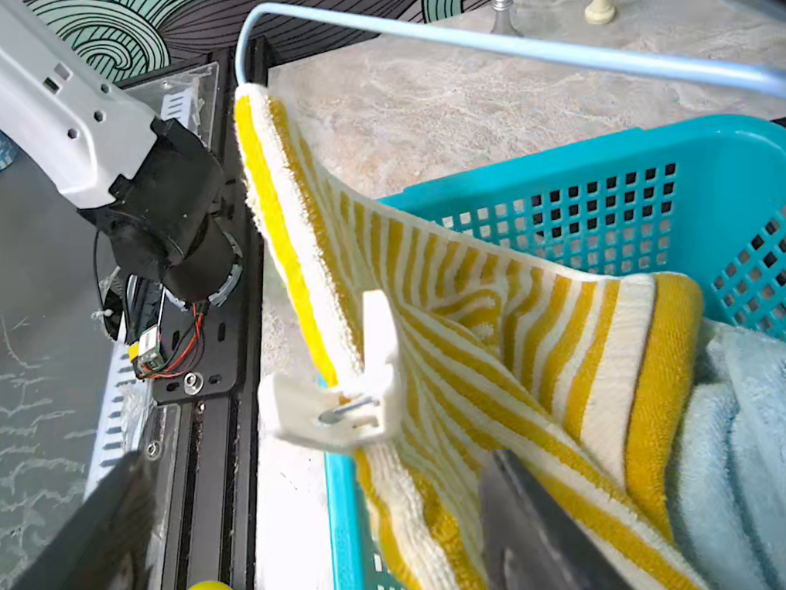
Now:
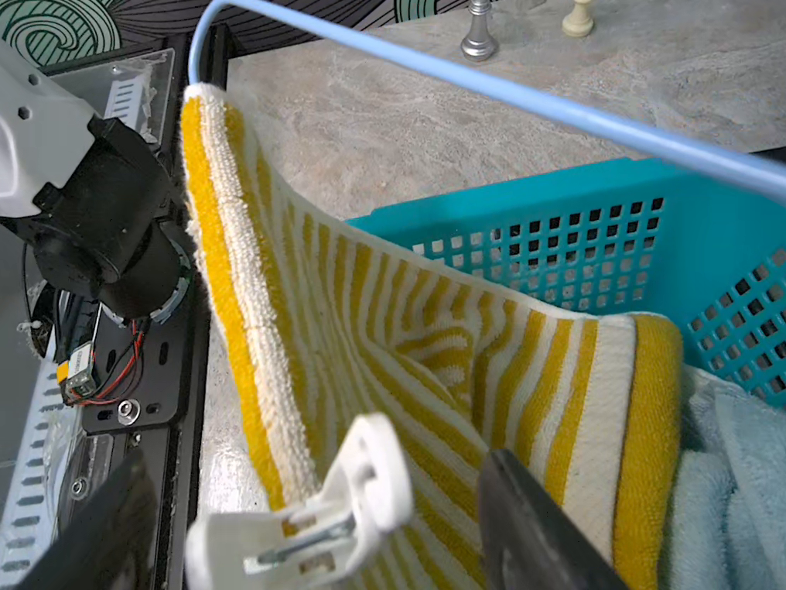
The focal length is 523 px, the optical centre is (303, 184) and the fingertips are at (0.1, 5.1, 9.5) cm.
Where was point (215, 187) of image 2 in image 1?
[267, 162]
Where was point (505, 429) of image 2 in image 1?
[532, 373]
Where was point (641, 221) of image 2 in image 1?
[657, 187]
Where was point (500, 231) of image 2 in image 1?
[522, 202]
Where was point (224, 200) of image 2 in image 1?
[276, 171]
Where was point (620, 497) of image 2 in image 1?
[633, 418]
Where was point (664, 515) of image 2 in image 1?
[673, 433]
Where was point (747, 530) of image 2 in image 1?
[749, 442]
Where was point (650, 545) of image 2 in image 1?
[658, 454]
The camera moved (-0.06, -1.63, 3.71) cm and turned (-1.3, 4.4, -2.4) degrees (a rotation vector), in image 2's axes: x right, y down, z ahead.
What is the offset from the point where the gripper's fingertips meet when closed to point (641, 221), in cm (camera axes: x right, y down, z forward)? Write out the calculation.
In image 1: (657, 187)
Lens distortion: small
Corrected for the turn = (657, 187) rotated by (1.3, -4.4, 2.4) degrees = (601, 189)
Parallax in x = 601 - 641 = -40 px
Pixels from centre = 601 - 303 = 298 px
Depth = (focal length * move right - pixels from centre * move ahead) / parallax = (523 * (-0.06) - 298 * 3.71) / (-40) = (-31.38 - 1105.58) / (-40) = -1136.96 / (-40) = 28.4 cm
Right of the camera = (x - centre x) * depth / focal length = (641 - 303) * 28.4 / 523 = 18.4 cm
Down from the camera = (y - centre y) * depth / focal length = (221 - 184) * 28.4 / 523 = 2.0 cm
Offset = (right, down, depth) - fingertips = (18.4, 2.0, 28.4) - (0.1, 5.1, 9.5) = (18.3, -3.1, 18.9) cm
Would closing now pinch that exact spot? no
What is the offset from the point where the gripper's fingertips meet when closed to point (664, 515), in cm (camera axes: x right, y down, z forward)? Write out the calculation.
In image 1: (673, 433)
Lens distortion: small
Corrected for the turn = (673, 433) rotated by (1.3, -4.4, 2.4) degrees = (603, 421)
Parallax in y = 421 - 515 = -94 px
Pixels from centre = 421 - 184 = 237 px
Depth = (focal length * move down - pixels from centre * move ahead) / parallax = (523 * (-1.63) - 237 * 3.71) / (-94) = (-852.49 - 879.27) / (-94) = -1731.76 / (-94) = 18.4 cm
Right of the camera: about 12.7 cm
Down from the camera: about 10.9 cm
Offset = (right, down, depth) - fingertips = (12.7, 10.9, 18.4) - (0.1, 5.1, 9.5) = (12.6, 5.8, 8.9) cm
Would closing now pinch that exact spot? no
